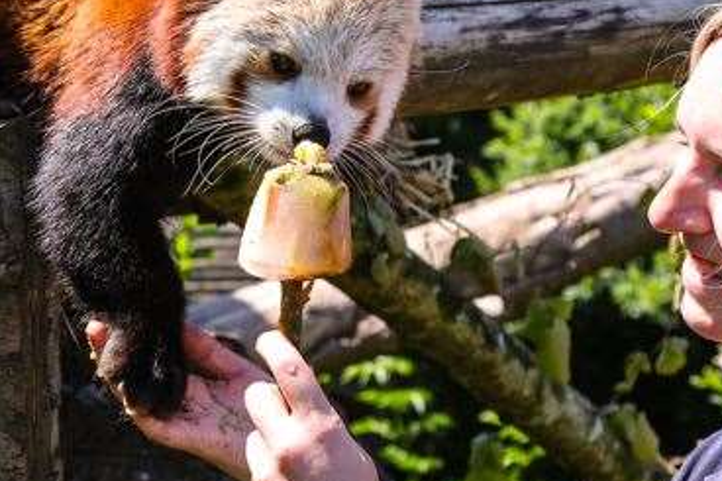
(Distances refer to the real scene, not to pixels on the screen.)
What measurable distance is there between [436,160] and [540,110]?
13.4 ft

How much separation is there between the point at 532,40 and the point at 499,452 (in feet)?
3.44

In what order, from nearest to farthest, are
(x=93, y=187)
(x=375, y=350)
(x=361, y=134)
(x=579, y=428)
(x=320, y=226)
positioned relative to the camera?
(x=320, y=226) → (x=93, y=187) → (x=361, y=134) → (x=579, y=428) → (x=375, y=350)

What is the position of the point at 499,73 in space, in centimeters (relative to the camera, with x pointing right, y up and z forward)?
(24, 29, 279)

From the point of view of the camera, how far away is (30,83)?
2345 mm

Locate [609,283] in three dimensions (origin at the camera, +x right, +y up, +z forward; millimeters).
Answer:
(1196, -207, 7821)

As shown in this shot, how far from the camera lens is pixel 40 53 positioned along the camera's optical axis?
2.34m

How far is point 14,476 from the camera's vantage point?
1.98 meters

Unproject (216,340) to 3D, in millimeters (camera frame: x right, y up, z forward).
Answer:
(-186, -129, 2076)

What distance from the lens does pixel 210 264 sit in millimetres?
5354

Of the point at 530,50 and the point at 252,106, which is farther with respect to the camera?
the point at 530,50

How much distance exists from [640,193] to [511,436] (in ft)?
2.77

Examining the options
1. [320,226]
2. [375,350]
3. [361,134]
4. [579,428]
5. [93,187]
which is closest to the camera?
[320,226]

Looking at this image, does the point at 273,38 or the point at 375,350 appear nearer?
the point at 273,38

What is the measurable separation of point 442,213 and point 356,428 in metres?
1.75

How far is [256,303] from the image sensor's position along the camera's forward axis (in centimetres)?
380

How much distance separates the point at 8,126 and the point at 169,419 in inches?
17.1

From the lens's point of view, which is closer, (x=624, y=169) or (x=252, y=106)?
(x=252, y=106)

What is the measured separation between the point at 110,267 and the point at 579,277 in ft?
7.67

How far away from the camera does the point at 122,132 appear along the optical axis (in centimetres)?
214

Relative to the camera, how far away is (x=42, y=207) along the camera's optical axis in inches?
80.5

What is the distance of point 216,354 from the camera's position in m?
2.01

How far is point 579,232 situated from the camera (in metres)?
4.12
